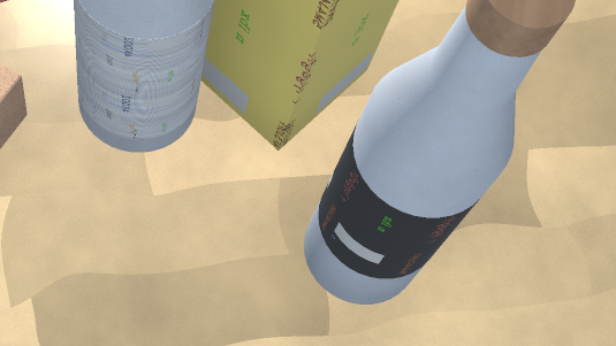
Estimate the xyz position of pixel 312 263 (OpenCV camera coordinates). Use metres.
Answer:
(0.002, 0.045, 0.519)

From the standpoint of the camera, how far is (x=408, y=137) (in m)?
0.389

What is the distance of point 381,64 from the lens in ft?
1.924

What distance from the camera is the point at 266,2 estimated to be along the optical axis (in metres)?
0.463

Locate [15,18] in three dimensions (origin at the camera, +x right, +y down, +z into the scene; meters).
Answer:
(-0.158, -0.084, 0.557)

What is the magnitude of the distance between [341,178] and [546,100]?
0.194m

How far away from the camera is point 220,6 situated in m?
0.493

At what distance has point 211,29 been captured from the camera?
51.5 centimetres

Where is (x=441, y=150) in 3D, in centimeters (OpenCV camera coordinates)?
(4.9, -0.8, 38.5)

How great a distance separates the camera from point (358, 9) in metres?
0.473

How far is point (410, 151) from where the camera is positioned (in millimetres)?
391

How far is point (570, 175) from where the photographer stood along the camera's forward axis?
57.8cm

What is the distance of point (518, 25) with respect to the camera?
0.325m
